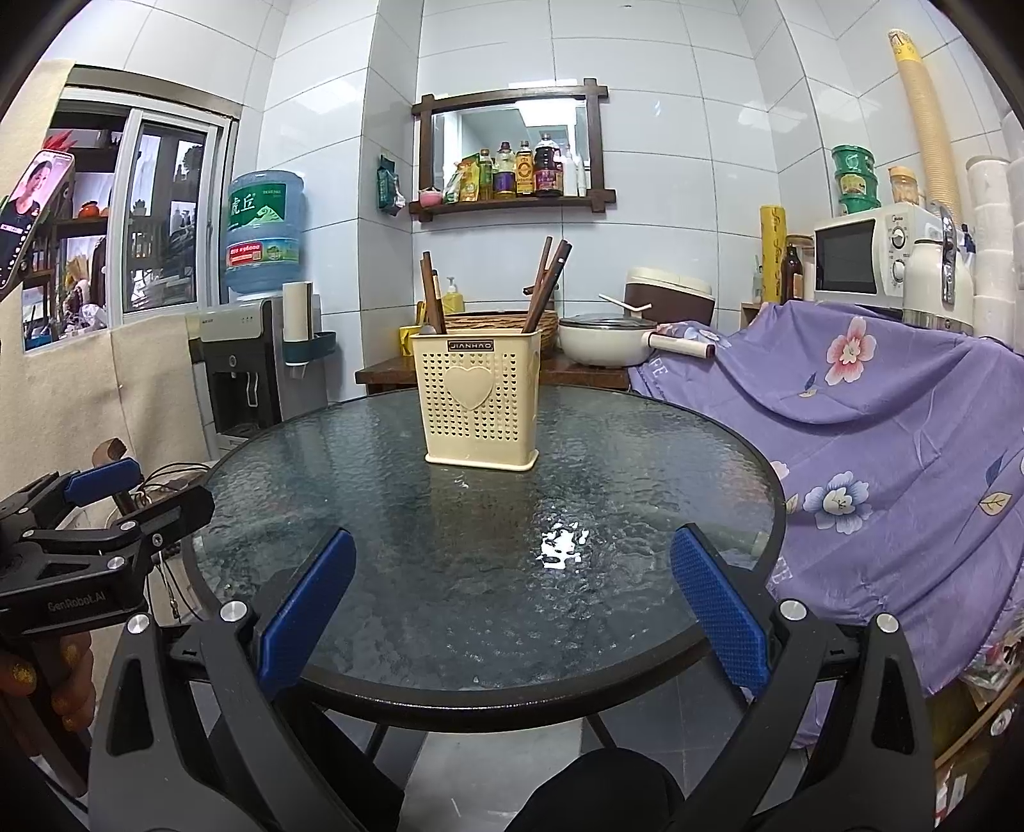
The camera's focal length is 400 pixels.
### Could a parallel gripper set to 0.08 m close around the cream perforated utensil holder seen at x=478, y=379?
Nope.

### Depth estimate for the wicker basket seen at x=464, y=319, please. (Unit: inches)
42.0 in.

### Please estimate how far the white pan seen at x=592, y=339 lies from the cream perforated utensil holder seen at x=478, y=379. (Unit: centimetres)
63.8 cm.

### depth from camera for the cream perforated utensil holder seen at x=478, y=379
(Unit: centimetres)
42.6 cm.

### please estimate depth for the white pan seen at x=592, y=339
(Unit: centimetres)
99.5 cm.

